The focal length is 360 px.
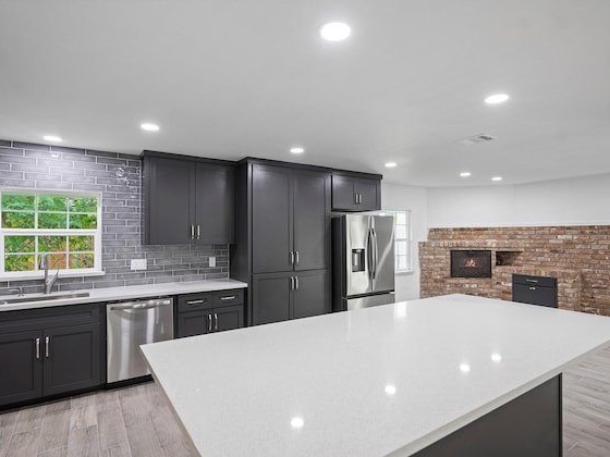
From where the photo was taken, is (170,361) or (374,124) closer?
(170,361)

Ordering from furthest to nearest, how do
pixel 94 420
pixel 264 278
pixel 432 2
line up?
pixel 264 278, pixel 94 420, pixel 432 2

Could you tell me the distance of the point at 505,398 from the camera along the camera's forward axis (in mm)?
1206

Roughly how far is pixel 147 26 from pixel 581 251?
21.2 ft

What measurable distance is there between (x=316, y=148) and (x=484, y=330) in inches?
90.8

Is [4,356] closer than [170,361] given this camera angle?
No

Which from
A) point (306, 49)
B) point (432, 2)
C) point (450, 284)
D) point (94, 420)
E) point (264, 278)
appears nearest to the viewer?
point (432, 2)

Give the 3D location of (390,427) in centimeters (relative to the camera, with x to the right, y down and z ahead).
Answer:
(23, 54, 98)

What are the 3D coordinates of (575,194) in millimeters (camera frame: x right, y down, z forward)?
(4241, -538, 5648)

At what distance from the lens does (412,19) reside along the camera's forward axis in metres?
1.49

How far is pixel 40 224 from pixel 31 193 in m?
0.31

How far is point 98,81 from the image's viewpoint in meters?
2.08

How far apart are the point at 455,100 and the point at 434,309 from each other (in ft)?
4.67

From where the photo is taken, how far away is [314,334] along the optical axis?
1927 millimetres

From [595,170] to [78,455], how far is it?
6.46 metres

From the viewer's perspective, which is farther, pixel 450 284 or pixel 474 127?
pixel 450 284

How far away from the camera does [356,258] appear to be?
461 cm

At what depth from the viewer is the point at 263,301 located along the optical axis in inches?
158

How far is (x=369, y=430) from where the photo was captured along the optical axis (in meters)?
0.96

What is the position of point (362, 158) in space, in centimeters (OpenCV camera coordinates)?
(65, -80, 411)

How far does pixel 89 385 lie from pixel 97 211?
1676mm

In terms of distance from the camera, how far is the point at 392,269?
5.06 meters

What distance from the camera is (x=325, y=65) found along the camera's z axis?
6.23 ft
